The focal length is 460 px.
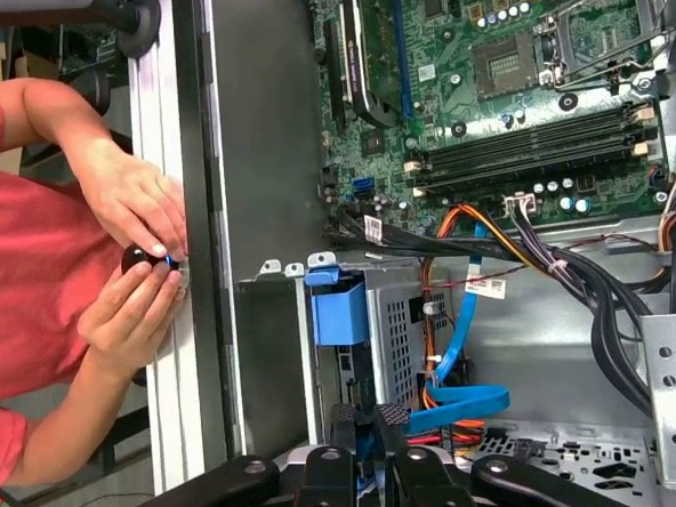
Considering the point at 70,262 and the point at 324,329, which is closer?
the point at 324,329

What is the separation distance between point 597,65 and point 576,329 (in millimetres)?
178

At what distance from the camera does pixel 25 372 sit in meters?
0.64

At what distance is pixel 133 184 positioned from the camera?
1.655 ft

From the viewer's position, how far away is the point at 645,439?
0.29 meters

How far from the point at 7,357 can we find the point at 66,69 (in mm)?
1802

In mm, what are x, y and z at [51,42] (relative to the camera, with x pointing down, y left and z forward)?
(-958, 1301, 2024)

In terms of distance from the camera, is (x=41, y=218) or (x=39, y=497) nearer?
(x=41, y=218)

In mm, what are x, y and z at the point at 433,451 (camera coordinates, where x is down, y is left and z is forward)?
(51, -24, 116)

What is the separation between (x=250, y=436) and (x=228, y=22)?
0.26 m

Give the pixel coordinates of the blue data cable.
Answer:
(458, 400)

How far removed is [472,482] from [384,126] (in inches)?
10.80

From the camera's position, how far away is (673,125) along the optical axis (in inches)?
11.09

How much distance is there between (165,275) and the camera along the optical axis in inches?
19.06

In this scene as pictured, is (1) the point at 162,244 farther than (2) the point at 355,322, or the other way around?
(1) the point at 162,244

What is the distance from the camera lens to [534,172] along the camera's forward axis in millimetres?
302

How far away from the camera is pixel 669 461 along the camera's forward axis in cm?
15.8

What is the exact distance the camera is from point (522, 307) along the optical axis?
336 millimetres
